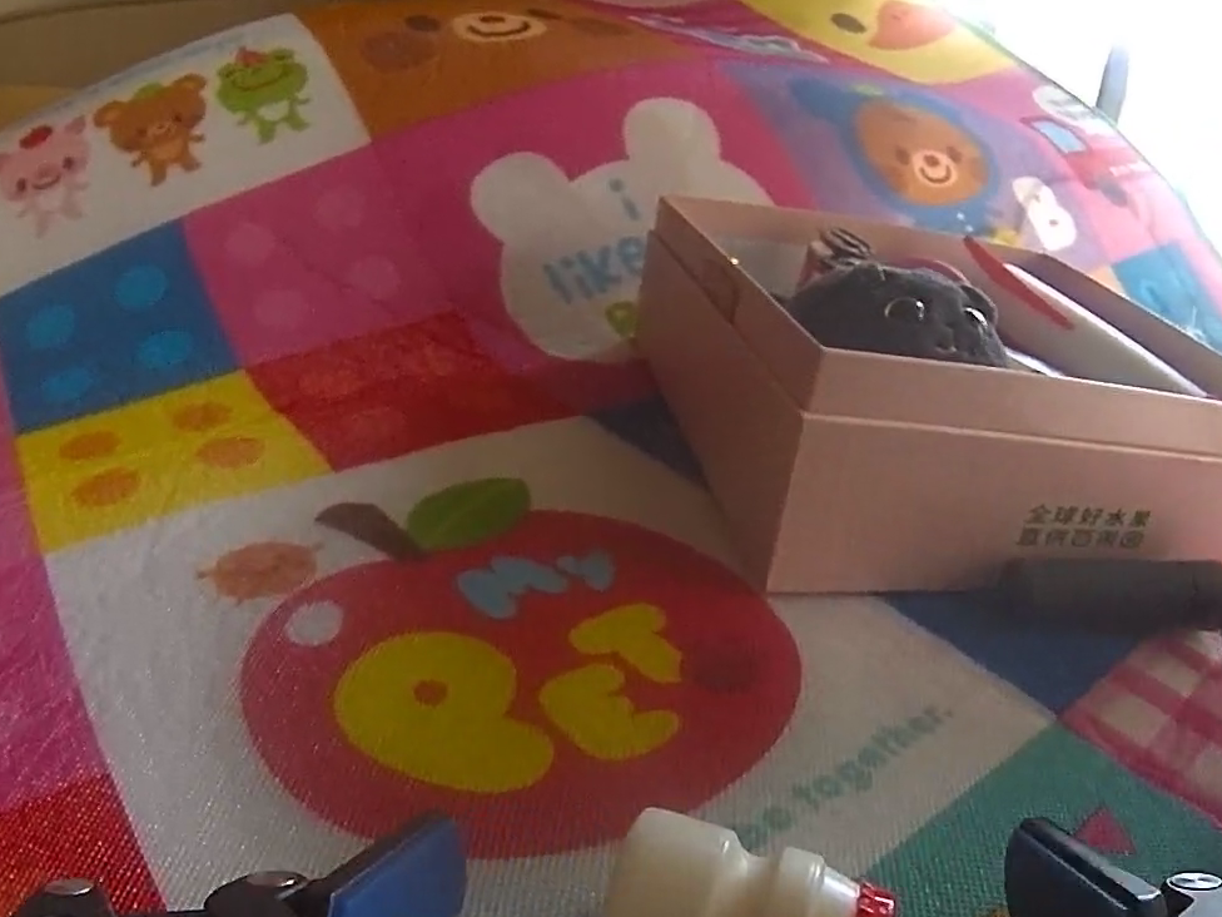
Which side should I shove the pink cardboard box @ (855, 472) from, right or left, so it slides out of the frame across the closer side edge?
Left
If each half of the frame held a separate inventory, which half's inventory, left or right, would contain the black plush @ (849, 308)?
Right
